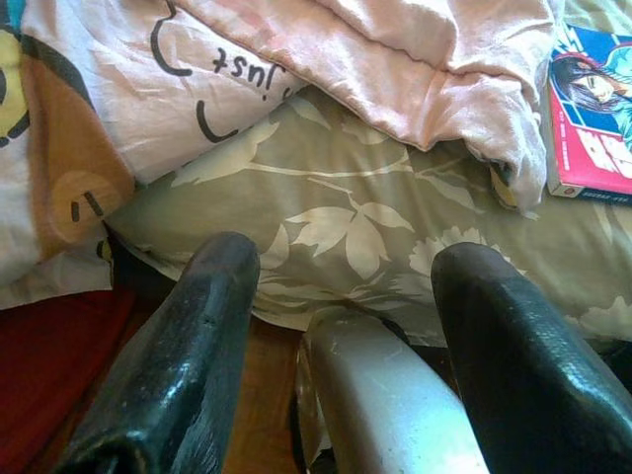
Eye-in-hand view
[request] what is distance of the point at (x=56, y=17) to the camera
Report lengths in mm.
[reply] 210 millimeters.
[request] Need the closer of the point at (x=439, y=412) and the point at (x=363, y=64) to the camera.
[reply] The point at (x=439, y=412).
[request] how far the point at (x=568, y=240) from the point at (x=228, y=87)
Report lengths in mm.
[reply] 252 millimeters.
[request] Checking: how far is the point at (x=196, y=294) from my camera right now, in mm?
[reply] 69 millimeters.
